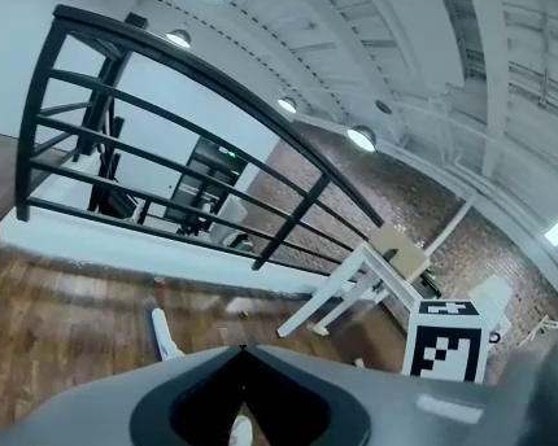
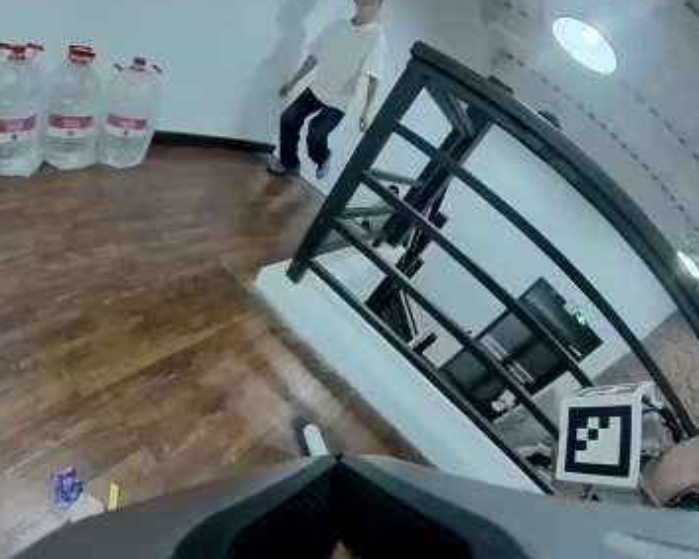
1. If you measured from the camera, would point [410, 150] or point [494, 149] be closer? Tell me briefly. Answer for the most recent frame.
That's point [410, 150].
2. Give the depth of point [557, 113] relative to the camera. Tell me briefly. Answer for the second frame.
That's 4138 mm.
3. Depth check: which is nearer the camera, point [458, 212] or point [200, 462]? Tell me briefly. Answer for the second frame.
Point [200, 462] is nearer.
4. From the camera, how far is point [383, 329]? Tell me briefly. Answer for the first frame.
Its depth is about 2462 mm.
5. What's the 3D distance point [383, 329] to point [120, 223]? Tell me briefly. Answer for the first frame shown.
About 3216 mm apart.
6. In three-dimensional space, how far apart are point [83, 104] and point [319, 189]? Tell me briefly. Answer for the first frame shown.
About 1599 mm.
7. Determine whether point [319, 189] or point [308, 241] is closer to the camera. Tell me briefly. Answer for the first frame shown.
The closer one is point [319, 189].
